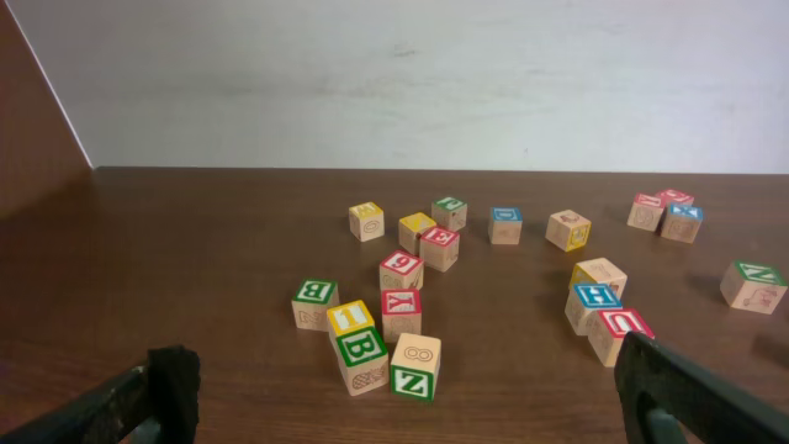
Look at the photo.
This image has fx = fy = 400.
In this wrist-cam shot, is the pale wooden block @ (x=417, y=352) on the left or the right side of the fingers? Right
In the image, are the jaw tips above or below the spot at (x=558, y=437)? Above
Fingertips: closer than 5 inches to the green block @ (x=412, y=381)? No
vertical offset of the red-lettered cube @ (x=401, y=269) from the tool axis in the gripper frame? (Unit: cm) 12.1 centimetres down
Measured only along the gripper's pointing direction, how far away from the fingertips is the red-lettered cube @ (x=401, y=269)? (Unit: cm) Roughly 23.0 centimetres
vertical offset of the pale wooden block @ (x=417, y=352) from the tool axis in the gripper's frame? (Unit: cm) 12.7 centimetres down
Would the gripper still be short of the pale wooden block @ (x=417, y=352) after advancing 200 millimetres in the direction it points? No
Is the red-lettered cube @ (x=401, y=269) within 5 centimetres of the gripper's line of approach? No
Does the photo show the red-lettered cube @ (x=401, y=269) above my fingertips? Yes
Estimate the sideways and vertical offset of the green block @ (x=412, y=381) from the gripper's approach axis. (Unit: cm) 1.2 centimetres right, then 14.1 centimetres down
